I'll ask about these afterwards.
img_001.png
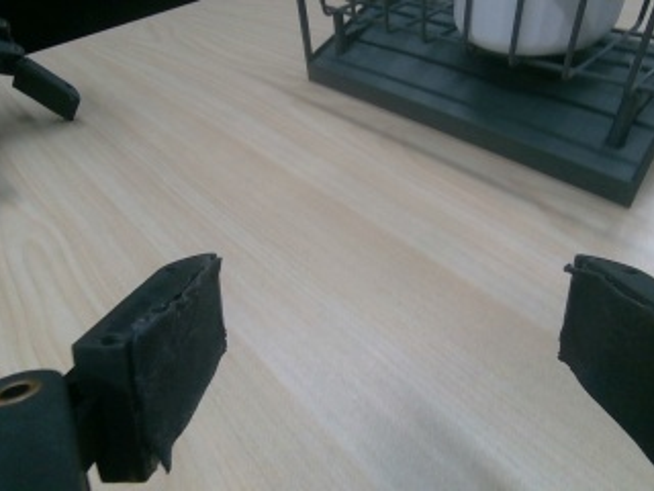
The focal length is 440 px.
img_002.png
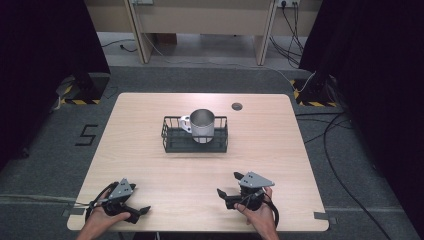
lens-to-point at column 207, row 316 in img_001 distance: 9 cm
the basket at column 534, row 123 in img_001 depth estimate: 23 cm
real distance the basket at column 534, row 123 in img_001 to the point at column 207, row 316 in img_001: 20 cm
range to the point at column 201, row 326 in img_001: 9 cm
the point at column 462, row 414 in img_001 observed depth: 14 cm
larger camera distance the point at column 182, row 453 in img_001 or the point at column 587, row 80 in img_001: The point at column 587, row 80 in img_001
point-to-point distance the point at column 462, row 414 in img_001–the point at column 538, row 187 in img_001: 13 cm
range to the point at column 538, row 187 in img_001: 22 cm
